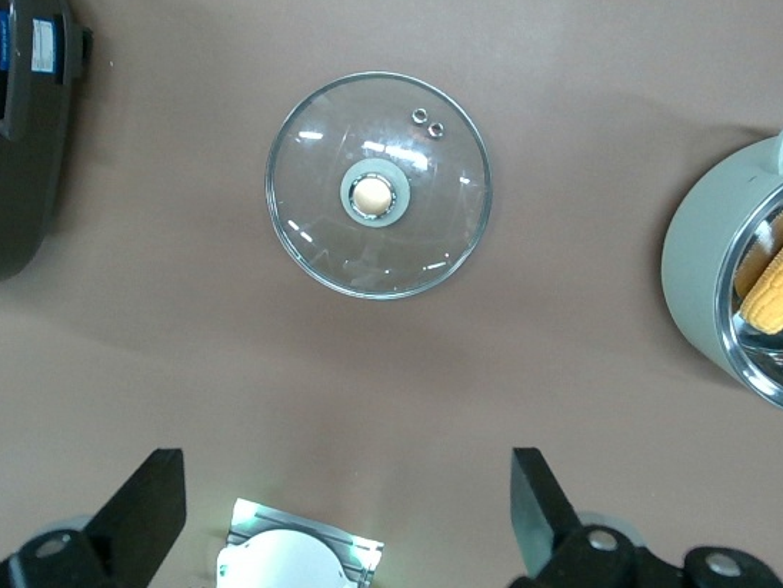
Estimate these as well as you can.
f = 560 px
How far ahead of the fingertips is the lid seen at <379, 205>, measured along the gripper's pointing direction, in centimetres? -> 38.4 centimetres
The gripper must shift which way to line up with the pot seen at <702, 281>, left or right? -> right
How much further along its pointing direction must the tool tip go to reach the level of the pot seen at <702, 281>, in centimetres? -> 32.3 centimetres
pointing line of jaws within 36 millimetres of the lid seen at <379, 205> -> nope
